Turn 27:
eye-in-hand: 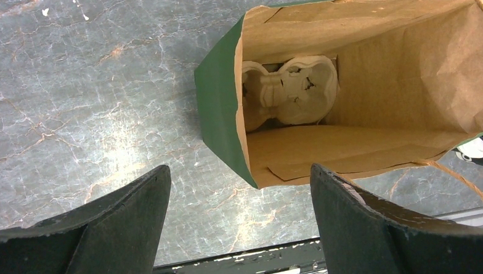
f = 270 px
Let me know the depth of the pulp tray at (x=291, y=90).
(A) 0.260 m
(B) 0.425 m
B
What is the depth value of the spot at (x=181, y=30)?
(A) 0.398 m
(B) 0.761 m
A
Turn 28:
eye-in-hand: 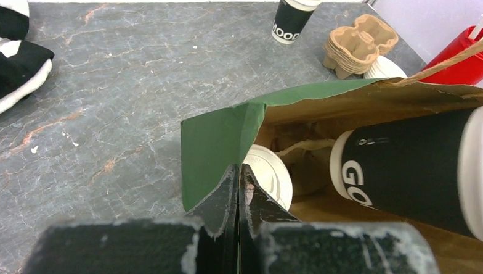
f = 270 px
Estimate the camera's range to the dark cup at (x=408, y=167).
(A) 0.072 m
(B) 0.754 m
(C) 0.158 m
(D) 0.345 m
C
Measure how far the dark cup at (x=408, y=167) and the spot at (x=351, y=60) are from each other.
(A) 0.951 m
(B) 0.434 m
B
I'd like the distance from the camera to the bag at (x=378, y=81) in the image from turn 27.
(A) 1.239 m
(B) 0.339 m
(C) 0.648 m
B
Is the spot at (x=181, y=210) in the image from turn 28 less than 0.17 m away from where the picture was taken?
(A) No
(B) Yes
A
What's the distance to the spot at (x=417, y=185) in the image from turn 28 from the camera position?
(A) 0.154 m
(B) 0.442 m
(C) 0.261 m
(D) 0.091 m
A
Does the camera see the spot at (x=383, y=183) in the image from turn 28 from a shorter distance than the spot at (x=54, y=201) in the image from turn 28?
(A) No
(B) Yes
B
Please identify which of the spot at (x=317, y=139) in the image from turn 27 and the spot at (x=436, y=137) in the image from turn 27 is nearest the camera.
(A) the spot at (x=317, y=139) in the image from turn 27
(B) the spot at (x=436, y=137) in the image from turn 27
B
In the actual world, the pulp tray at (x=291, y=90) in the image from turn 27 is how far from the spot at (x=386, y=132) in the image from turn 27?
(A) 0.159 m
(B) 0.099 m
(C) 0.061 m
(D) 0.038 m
A
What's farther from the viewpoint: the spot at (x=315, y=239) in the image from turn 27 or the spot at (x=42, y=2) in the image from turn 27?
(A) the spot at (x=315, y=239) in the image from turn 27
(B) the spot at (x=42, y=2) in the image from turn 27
A
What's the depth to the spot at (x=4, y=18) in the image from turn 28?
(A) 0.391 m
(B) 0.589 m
A
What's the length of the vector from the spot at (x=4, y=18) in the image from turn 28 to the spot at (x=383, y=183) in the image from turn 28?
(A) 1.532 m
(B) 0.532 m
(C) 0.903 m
B
